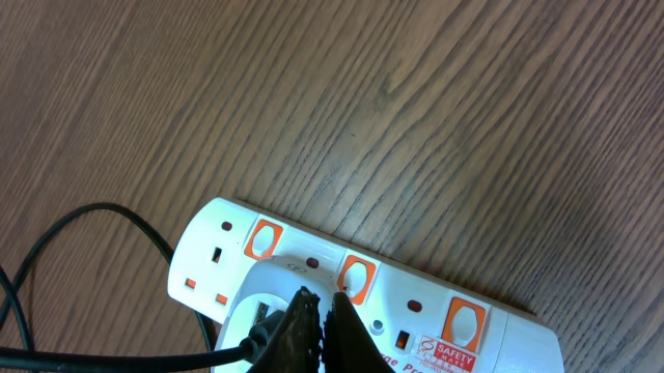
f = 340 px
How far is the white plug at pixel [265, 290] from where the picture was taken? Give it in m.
The camera is 0.146 metres from the white plug at pixel [265, 290].

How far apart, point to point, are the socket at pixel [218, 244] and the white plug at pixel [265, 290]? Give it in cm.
I get 5.8 centimetres.

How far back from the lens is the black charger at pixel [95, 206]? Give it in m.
About 0.249 metres.

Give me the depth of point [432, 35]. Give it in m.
The camera is 0.193 metres from point [432, 35].

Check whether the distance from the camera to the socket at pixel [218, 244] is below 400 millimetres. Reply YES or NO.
YES

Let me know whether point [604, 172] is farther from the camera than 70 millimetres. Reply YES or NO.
YES

